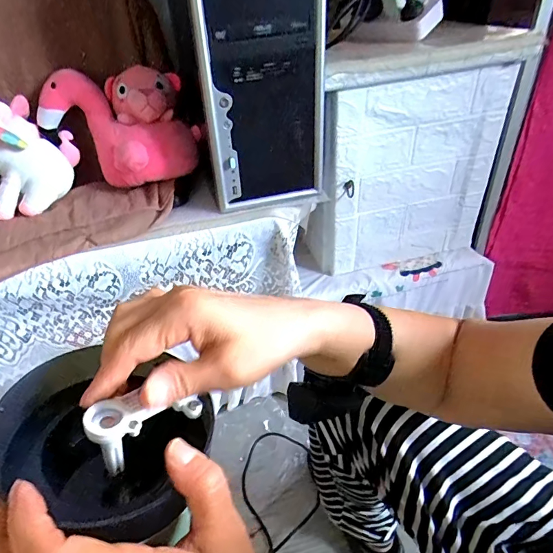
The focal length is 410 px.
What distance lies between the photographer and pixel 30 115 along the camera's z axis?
71.8 centimetres

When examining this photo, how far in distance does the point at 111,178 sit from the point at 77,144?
0.090 meters

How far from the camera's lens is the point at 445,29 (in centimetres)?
83.9

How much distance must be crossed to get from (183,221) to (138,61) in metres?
0.311

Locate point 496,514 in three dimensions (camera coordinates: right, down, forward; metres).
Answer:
(0.210, 0.231, 0.395)

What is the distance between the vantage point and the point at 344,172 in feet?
2.660

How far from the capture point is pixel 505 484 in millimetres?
404

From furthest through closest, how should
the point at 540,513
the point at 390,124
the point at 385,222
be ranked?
the point at 385,222, the point at 390,124, the point at 540,513

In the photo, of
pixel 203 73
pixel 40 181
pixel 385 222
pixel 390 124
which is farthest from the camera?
pixel 385 222

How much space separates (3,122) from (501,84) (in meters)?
0.877

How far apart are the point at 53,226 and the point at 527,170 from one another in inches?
38.52

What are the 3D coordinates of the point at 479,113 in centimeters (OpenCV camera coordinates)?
(37.8, -30.2, 83.5)

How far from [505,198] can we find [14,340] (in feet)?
3.474

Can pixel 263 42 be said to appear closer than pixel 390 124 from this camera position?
Yes

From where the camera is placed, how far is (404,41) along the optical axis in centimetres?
81.1

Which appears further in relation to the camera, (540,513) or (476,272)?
(476,272)

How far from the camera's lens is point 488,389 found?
0.320 metres

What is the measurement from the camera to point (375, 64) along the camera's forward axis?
2.343 ft

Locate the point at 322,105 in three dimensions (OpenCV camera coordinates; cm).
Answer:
(7.2, -27.9, 71.1)

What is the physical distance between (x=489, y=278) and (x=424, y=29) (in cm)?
55.8

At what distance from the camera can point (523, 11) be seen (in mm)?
1166

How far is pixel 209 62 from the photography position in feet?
1.941

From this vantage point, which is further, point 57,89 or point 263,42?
point 57,89
